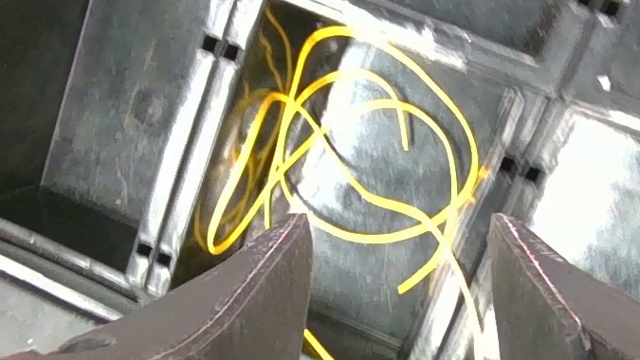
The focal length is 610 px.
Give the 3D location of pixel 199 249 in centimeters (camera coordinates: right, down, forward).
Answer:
(-5.1, 3.0, 27.6)

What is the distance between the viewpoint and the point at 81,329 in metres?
0.375

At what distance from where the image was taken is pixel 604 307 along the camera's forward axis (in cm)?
8.4

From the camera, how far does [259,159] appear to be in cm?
30.0

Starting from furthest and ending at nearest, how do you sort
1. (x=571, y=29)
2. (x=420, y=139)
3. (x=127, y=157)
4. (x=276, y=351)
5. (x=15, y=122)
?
(x=127, y=157), (x=15, y=122), (x=420, y=139), (x=571, y=29), (x=276, y=351)

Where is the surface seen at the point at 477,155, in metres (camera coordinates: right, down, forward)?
(0.076, -0.012, 0.287)

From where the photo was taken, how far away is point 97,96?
34.3cm

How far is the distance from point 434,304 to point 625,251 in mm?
113

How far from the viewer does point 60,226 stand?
12.98 inches

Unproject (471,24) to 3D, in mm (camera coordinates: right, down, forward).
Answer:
(71, -73, 276)

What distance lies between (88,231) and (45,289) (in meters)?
0.077

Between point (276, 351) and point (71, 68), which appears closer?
point (276, 351)

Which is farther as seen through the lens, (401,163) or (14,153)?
(14,153)

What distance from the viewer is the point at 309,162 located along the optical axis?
316mm

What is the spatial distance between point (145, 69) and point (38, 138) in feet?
0.225

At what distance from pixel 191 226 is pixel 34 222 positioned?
0.114 m

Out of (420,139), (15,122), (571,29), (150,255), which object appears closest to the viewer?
(571,29)

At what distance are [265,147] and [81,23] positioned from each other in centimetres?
12.4

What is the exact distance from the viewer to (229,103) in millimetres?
244

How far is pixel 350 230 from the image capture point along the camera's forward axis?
316 mm

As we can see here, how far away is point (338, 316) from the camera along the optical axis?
327 millimetres

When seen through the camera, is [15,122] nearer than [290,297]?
No
